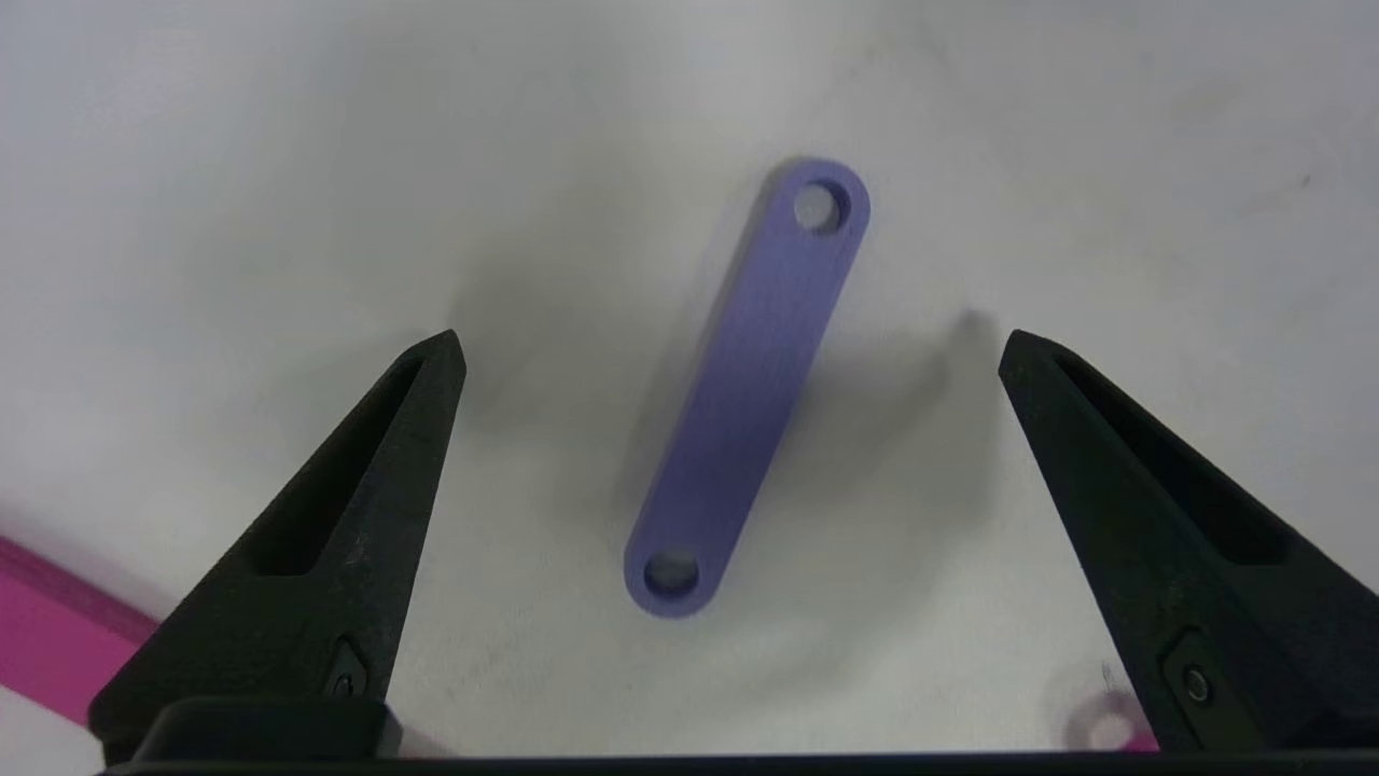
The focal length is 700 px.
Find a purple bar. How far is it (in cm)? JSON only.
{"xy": [797, 262], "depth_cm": 12.5}
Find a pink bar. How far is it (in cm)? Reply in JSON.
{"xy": [73, 632], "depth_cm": 12.0}
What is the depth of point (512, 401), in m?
0.130
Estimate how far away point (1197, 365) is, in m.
0.136
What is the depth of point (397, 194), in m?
0.128
